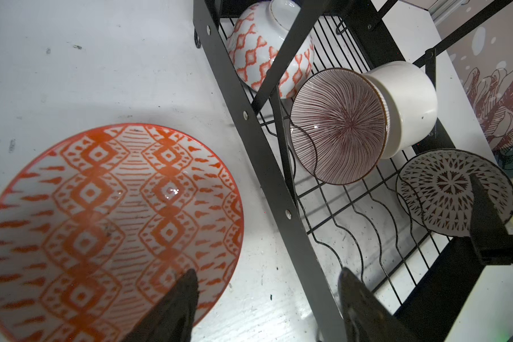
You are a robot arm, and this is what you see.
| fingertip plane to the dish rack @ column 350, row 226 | 134 millimetres |
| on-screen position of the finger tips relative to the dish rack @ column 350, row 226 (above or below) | Below |
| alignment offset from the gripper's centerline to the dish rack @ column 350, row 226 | Right: 114 millimetres, down: 94 millimetres |
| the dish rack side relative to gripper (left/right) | Right |
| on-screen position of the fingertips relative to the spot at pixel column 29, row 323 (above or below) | Above |
